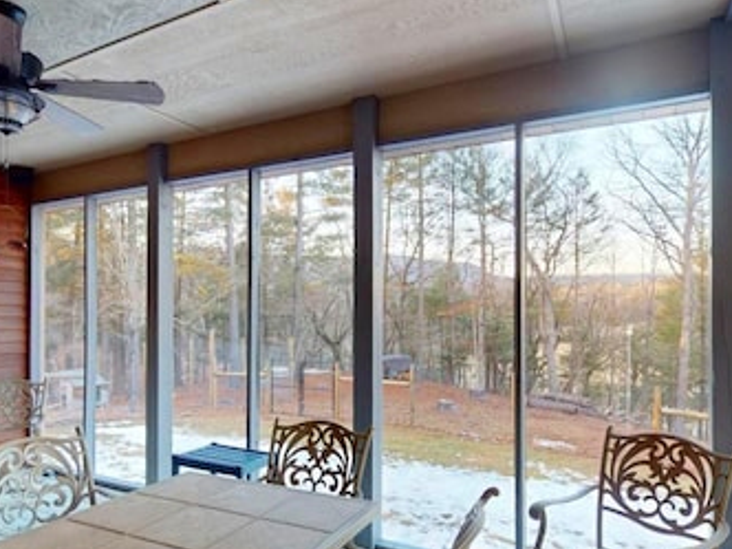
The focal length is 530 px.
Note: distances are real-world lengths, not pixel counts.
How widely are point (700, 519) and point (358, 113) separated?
274 cm

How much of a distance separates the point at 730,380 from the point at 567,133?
1.48 m

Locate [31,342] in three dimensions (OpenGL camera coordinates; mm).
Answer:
(-3216, -666, -4856)

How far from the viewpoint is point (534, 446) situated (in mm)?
2940

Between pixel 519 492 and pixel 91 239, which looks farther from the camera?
pixel 91 239

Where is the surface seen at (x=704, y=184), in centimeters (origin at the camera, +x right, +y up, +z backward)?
(163, 43, -268)

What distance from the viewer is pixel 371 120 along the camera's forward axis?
3.32m

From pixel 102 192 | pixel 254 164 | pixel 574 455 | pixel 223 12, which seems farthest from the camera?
pixel 102 192

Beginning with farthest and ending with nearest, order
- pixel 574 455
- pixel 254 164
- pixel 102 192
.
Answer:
1. pixel 102 192
2. pixel 254 164
3. pixel 574 455

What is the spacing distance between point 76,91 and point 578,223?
8.30 feet

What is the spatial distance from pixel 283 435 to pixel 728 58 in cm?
277

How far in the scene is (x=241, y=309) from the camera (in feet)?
12.8

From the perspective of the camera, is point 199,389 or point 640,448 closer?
point 640,448

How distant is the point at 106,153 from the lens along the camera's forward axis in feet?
14.5

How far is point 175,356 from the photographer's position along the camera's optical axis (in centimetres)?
416

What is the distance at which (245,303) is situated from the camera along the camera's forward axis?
153 inches

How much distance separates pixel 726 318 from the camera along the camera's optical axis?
2.51 meters

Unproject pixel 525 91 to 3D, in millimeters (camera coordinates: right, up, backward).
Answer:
(859, 983, -2995)

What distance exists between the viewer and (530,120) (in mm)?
2988

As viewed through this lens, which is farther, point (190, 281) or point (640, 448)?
point (190, 281)

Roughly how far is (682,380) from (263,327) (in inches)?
102

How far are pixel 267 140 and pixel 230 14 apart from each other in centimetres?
135

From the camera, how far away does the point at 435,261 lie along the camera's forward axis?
129 inches
